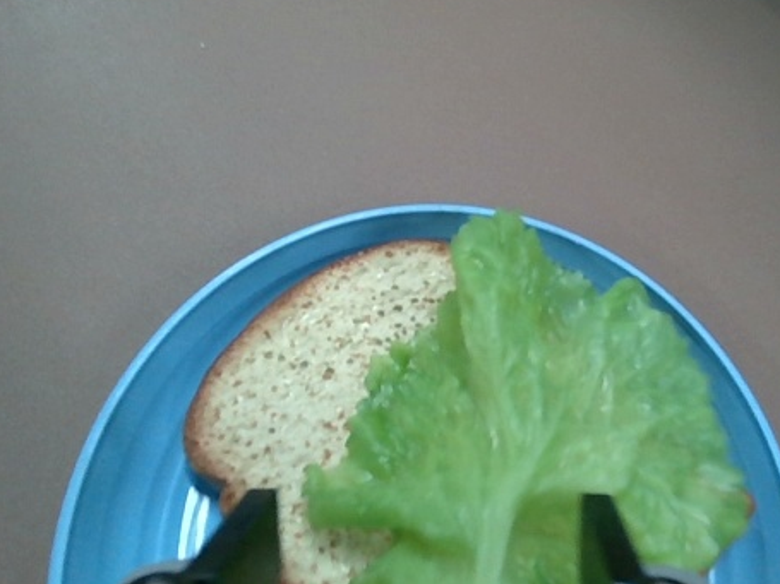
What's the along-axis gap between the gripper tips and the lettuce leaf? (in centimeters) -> 1.6 centimetres.
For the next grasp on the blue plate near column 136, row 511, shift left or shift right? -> Left.
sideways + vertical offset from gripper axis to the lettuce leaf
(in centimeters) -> Right by 2.9 centimetres, up by 2.8 centimetres.
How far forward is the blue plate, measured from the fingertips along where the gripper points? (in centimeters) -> 0.8 centimetres.
